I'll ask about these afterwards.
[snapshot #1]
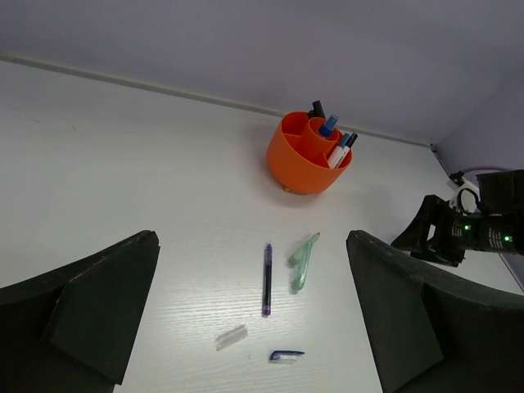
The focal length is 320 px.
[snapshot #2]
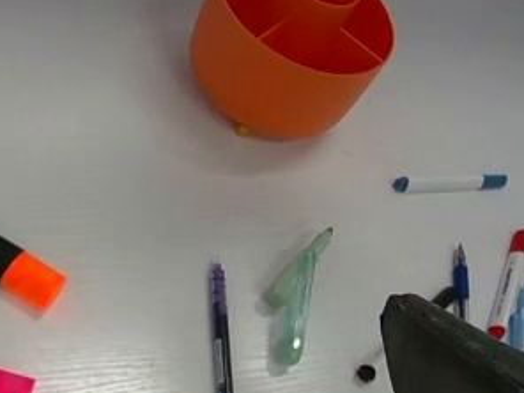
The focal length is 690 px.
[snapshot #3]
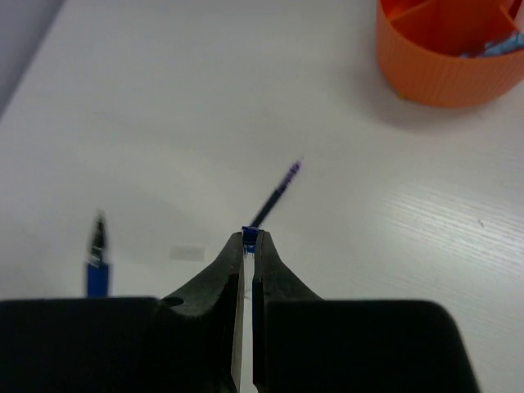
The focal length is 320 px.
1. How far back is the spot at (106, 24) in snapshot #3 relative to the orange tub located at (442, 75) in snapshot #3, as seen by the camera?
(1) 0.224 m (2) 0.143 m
1
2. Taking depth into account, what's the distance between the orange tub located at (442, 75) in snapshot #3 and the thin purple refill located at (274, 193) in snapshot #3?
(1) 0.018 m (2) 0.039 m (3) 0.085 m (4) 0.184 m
4
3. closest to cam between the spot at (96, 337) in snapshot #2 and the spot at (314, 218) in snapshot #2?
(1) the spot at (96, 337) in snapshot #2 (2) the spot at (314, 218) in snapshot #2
1
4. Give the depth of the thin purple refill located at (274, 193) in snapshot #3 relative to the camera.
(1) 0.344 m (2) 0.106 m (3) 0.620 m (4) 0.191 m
1
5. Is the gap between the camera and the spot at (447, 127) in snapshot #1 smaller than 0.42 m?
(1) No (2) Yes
1
